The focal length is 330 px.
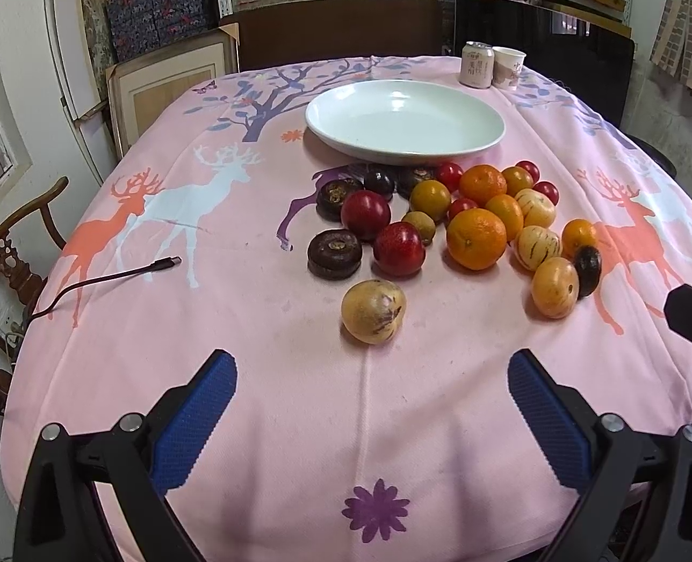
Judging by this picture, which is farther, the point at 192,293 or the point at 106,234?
the point at 106,234

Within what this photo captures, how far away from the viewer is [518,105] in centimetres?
46.7

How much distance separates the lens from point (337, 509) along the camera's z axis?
14.4 cm

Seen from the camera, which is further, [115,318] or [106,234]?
[106,234]

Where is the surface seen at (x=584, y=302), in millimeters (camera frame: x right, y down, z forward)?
(188, 20, 212)

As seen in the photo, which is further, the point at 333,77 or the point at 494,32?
the point at 494,32

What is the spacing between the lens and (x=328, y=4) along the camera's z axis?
3.061ft

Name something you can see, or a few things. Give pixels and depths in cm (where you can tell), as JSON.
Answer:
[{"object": "empty white plate", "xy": [405, 123], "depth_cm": 40.9}, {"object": "drink can", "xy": [476, 64], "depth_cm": 48.9}, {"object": "black cable", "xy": [123, 274]}, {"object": "paper cup", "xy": [509, 67], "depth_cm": 49.0}]

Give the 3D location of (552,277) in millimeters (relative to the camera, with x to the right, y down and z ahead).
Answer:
(142, 0, 196)

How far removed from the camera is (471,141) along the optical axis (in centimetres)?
36.8

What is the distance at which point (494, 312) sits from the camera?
0.720 feet

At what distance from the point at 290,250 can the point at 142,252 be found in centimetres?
15.1

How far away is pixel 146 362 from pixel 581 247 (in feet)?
1.121

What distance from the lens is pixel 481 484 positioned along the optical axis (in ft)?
0.472

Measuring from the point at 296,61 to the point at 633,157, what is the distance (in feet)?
3.933

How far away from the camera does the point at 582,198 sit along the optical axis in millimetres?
291

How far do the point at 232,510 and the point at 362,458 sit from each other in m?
0.081

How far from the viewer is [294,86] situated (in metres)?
0.542
